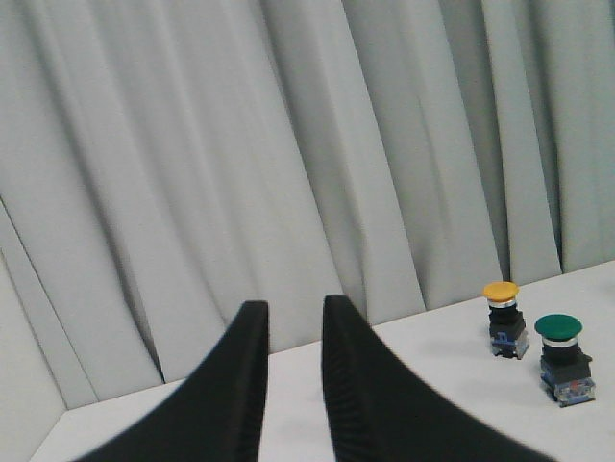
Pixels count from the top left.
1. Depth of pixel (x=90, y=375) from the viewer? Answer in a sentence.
The estimated depth of pixel (x=90, y=375) from the camera is 0.668 m.
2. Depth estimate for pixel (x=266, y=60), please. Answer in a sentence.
From the viewpoint of this photo, pixel (x=266, y=60) is 0.585 m away.
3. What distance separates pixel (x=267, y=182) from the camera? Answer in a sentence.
From the lens, pixel (x=267, y=182) is about 0.615 m away.
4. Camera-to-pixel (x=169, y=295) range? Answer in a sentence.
Along the camera's viewing axis, pixel (x=169, y=295) is 0.643 m out.
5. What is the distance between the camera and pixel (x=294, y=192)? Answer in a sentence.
The range from the camera to pixel (x=294, y=192) is 0.622 m.
